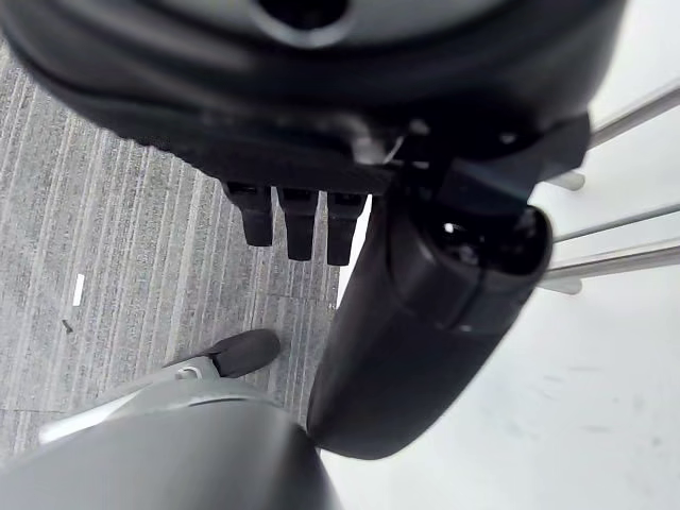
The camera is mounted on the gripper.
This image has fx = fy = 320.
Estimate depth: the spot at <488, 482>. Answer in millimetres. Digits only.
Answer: 215
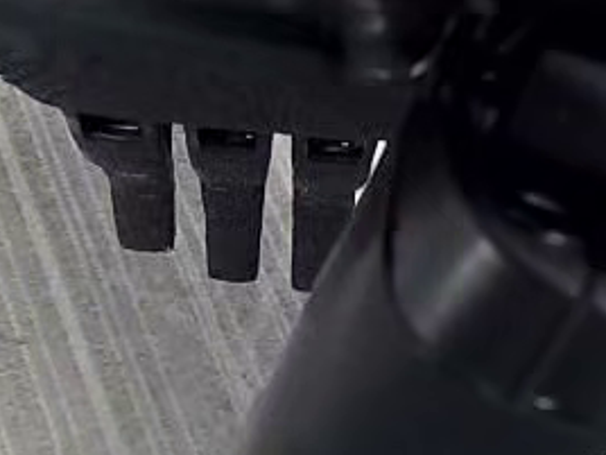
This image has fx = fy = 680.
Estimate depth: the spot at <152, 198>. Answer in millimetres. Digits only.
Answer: 135
